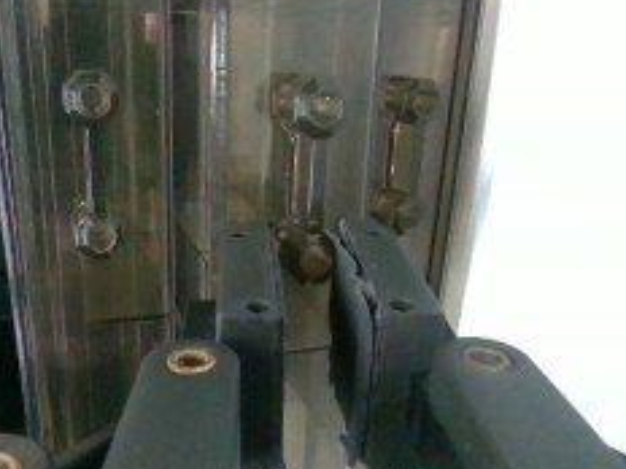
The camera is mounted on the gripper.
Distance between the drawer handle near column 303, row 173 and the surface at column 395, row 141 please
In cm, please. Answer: 2.7 centimetres.
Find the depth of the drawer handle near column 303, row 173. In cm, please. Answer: 10.1 centimetres.
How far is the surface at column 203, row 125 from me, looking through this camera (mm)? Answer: 104 millimetres.
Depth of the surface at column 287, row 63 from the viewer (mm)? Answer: 99 millimetres.
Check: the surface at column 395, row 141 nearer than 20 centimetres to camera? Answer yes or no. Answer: Yes.
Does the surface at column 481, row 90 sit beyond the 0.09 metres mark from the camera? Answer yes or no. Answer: Yes.
